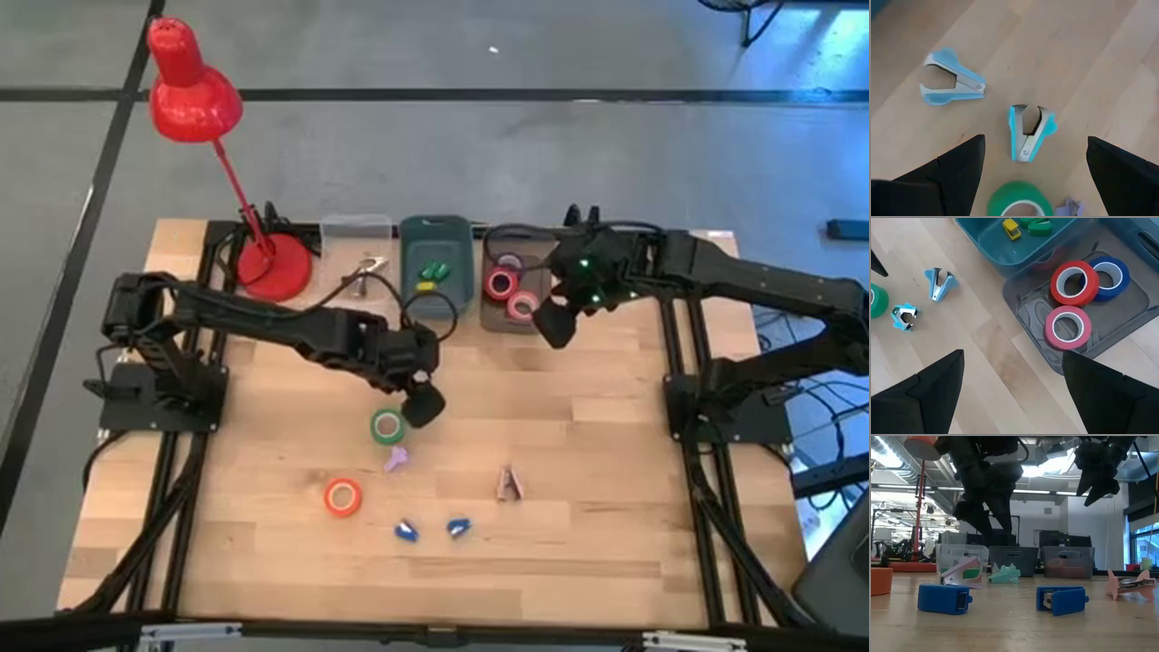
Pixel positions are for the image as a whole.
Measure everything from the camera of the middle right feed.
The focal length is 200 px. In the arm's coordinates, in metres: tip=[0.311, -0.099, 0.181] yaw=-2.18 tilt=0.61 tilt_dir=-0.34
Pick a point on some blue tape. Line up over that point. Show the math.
Blue tape: at (1110, 274)
Spot straight below the gripper: (1027, 365)
Gap right in the picture ≈ 0.129 m
Gap up in the picture ≈ 0.134 m
Picture right, in the arm's axes = (cos(yaw), sin(yaw)) = (cos(-2.18), sin(-2.18)) = (-0.572, -0.820)
Picture up, in the arm's axes = (-sin(yaw), cos(yaw)) = (0.820, -0.572)
Move = gap right * picture right + gap up * picture up = 0.129 * (-0.572, -0.820) + 0.134 * (0.820, -0.572) = (0.036, -0.182) m
Target = tip + move = (0.311, -0.099) + (0.036, -0.182) = (0.347, -0.281) m
Distance to move = sqrt(0.036^2 + (-0.182)^2) = 0.186 m
Lined up before the move (within 0.02 m)? 0.186 >= 0.02, so no
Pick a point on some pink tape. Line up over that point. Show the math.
Pink tape: at (1068, 326)
Spot straight below the gripper: (1027, 365)
Gap right in the picture ≈ 0.064 m
Gap up in the picture ≈ 0.059 m
Picture right, in the arm's axes = (cos(yaw), sin(yaw)) = (cos(-2.18), sin(-2.18)) = (-0.572, -0.820)
Picture up, in the arm's axes = (-sin(yaw), cos(yaw)) = (0.820, -0.572)
Move = gap right * picture right + gap up * picture up = 0.064 * (-0.572, -0.820) + 0.059 * (0.820, -0.572) = (0.012, -0.086) m
Target = tip + move = (0.311, -0.099) + (0.012, -0.086) = (0.323, -0.185) m
Distance to move = sqrt(0.012^2 + (-0.086)^2) = 0.087 m
Lined up before the move (within 0.02 m)? 0.087 >= 0.02, so no
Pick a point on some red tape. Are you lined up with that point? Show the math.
Red tape: at (1074, 281)
Spot straight below the gripper: (1027, 365)
Gap right in the picture ≈ 0.076 m
Gap up in the picture ≈ 0.127 m
Picture right, in the arm's axes = (cos(yaw), sin(yaw)) = (cos(-2.18), sin(-2.18)) = (-0.572, -0.820)
Picture up, in the arm's axes = (-sin(yaw), cos(yaw)) = (0.820, -0.572)
Move = gap right * picture right + gap up * picture up = 0.076 * (-0.572, -0.820) + 0.127 * (0.820, -0.572) = (0.061, -0.135) m
Target = tip + move = (0.311, -0.099) + (0.061, -0.135) = (0.372, -0.234) m
Distance to move = sqrt(0.061^2 + (-0.135)^2) = 0.148 m
Lined up (within 0.02 m)? 0.148 >= 0.02, so no
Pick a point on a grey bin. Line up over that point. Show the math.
Grey bin: at (1132, 316)
Spot straight below the gripper: (1027, 365)
Gap right in the picture ≈ 0.155 m
Gap up in the picture ≈ 0.069 m
Picture right, in the arm's axes = (cos(yaw), sin(yaw)) = (cos(-2.18), sin(-2.18)) = (-0.572, -0.820)
Picture up, in the arm's axes = (-sin(yaw), cos(yaw)) = (0.820, -0.572)
Move = gap right * picture right + gap up * picture up = 0.155 * (-0.572, -0.820) + 0.069 * (0.820, -0.572) = (-0.032, -0.167) m
Target = tip + move = (0.311, -0.099) + (-0.032, -0.167) = (0.279, -0.266) m
Distance to move = sqrt((-0.032)^2 + (-0.167)^2) = 0.170 m
Lined up before the move (within 0.02 m)? 0.170 >= 0.02, so no
